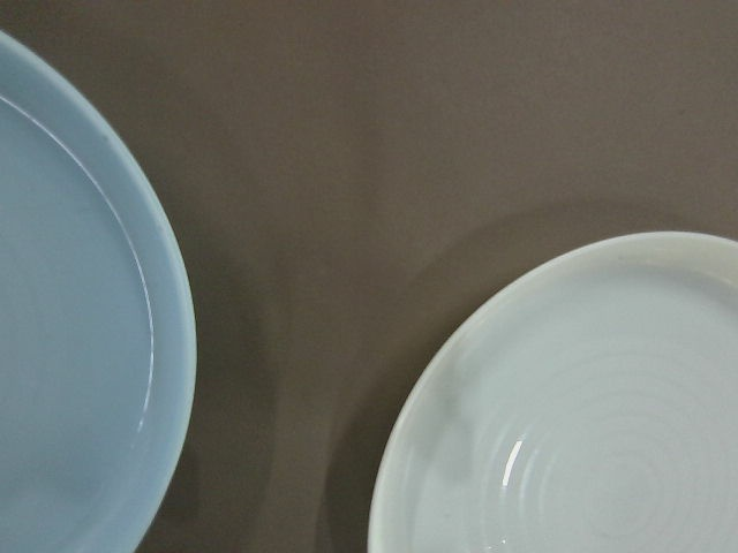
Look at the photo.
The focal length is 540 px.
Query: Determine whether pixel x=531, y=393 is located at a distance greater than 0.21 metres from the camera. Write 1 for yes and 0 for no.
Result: 0
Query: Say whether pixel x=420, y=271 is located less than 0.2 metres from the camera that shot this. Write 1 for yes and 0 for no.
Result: 1
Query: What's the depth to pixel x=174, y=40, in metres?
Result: Depth: 0.151 metres.
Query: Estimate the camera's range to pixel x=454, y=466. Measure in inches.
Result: It's 6.5 inches away.
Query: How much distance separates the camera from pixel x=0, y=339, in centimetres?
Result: The camera is 14.2 centimetres from pixel x=0, y=339.
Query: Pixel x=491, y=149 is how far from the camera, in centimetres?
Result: About 17.1 centimetres from the camera.
